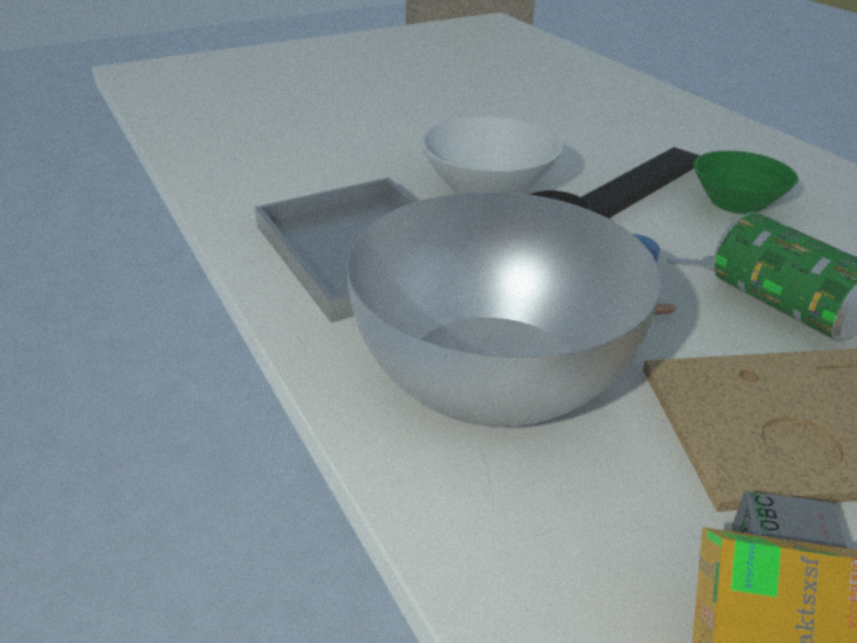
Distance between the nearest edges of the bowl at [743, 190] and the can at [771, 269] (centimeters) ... 8.4 cm
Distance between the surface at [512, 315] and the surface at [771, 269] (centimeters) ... 21.7 cm
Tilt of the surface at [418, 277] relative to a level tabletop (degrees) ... 61°
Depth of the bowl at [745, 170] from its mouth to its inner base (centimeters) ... 3.3 cm
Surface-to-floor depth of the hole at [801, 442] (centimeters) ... 0.5 cm
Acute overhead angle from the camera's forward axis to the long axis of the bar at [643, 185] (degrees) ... 44°
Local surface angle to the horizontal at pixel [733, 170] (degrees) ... 55°
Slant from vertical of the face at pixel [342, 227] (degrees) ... 90°
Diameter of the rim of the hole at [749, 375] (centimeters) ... 1.4 cm
